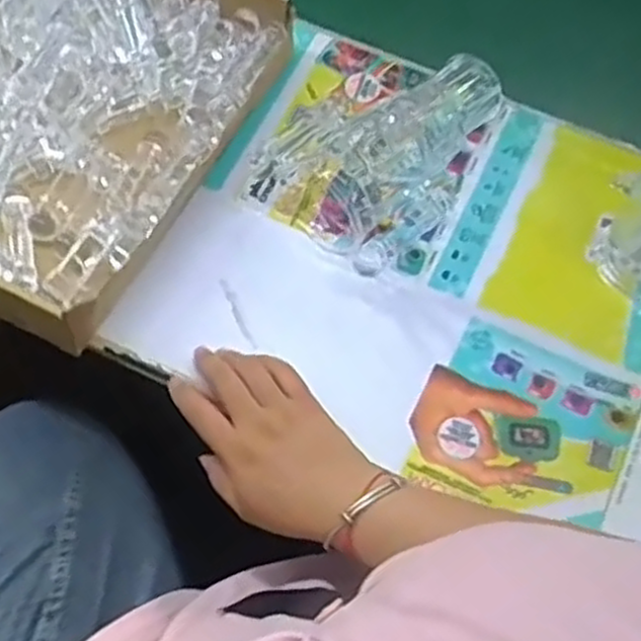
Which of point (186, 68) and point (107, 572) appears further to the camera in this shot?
point (186, 68)

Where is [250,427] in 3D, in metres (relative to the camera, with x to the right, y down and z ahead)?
(-0.045, 0.069, 0.505)

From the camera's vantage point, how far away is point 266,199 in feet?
2.044

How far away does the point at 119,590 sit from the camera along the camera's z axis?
1.734 ft

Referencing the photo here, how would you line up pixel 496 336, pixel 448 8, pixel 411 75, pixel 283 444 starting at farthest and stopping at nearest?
1. pixel 448 8
2. pixel 411 75
3. pixel 496 336
4. pixel 283 444

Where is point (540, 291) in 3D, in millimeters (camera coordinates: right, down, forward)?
(170, -21, 633)

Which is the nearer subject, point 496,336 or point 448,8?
point 496,336

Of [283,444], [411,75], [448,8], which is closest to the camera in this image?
[283,444]

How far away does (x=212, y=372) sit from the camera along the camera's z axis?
20.95 inches

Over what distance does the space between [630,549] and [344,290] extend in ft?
1.009

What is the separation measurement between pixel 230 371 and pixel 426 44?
0.790 m

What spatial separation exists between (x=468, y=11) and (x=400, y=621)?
92.3 centimetres

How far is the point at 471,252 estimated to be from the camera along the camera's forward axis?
23.84 inches

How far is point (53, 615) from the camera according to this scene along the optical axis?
1.635ft

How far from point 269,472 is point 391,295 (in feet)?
0.554

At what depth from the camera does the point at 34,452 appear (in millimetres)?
589

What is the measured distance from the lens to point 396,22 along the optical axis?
112.2 cm

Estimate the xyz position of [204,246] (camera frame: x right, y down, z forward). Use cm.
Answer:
(-8.4, -5.2, 58.3)

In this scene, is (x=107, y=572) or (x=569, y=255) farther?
(x=569, y=255)

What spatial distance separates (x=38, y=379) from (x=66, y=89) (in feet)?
0.800

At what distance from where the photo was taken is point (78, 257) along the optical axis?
0.570 m

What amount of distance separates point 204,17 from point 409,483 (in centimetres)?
39.7

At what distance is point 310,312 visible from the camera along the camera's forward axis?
0.578m
